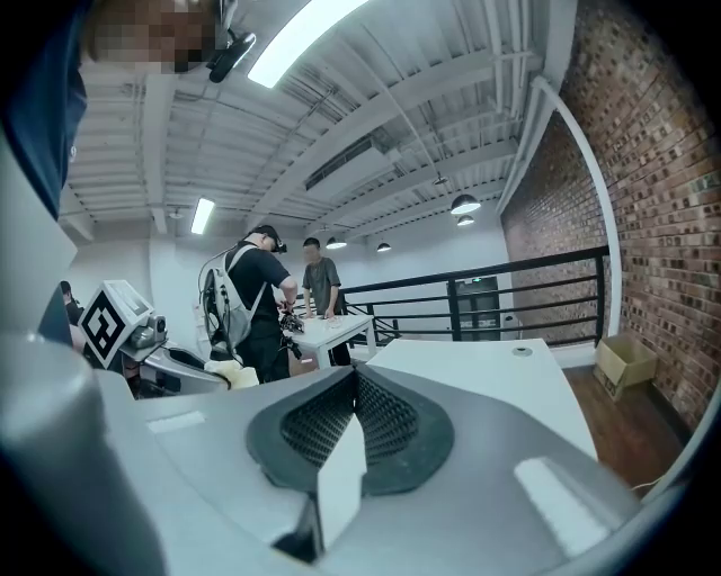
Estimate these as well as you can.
<question>For this image, determine the depth of the surface at x=408, y=252. (Unit: feet)</question>
<answer>16.4 ft.</answer>
<question>Quick one: the surface at x=245, y=270 nearer the lens than the surface at x=484, y=192?</question>
<answer>Yep.</answer>
<question>What's the distance to the surface at x=355, y=258 from the camera position in feet?</question>
<answer>17.1 ft.</answer>
<question>What's the camera's distance to the surface at x=275, y=155 in feet?</question>
<answer>5.7 ft.</answer>
<question>distance camera the surface at x=411, y=248
(Unit: feet)</question>
<answer>16.2 ft.</answer>
<question>Please report the distance between the lens and the surface at x=452, y=370. (Unit: feet)</question>
<answer>1.3 ft.</answer>
<question>How far do you reckon the surface at x=245, y=270 is from the surface at x=408, y=252 in feet?</question>
<answer>15.6 ft.</answer>
